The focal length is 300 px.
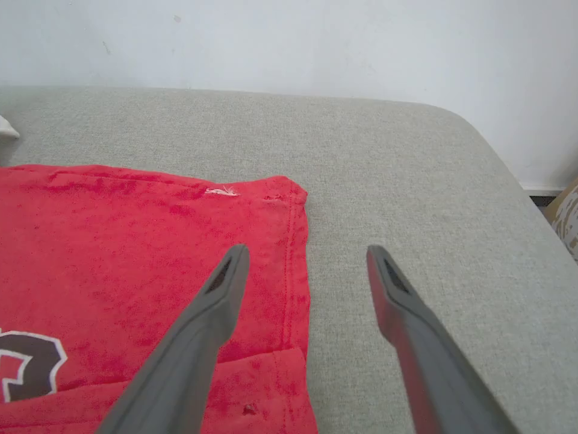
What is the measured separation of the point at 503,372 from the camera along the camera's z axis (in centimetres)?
19.0

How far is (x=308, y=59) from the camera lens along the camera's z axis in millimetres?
492

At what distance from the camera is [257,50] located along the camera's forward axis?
48.4 centimetres

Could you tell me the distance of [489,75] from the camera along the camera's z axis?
0.498 metres

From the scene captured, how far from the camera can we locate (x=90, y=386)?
166 mm

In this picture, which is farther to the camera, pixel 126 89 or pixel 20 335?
pixel 126 89

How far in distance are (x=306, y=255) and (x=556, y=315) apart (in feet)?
0.683

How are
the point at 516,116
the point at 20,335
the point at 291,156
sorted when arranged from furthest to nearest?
the point at 516,116
the point at 291,156
the point at 20,335

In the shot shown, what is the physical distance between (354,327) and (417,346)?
0.470 feet

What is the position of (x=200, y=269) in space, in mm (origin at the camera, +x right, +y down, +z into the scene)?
(-63, 37, 215)

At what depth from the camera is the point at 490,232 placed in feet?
0.865

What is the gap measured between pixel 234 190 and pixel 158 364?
20.2cm

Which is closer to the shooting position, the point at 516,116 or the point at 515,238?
the point at 515,238

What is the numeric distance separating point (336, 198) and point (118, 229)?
0.180 metres

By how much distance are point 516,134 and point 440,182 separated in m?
0.466

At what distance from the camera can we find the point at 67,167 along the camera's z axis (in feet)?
0.859

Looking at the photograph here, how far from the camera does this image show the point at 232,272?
0.093 meters

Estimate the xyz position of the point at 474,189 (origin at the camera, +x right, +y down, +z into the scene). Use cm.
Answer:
(19.6, -2.9, 29.9)

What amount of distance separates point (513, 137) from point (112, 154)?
0.734 meters

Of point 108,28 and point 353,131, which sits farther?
point 108,28

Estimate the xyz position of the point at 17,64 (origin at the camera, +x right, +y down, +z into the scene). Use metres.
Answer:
(-0.456, -0.257, 0.503)

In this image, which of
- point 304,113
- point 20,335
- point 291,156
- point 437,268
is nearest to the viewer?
point 20,335

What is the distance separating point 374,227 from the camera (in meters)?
0.251
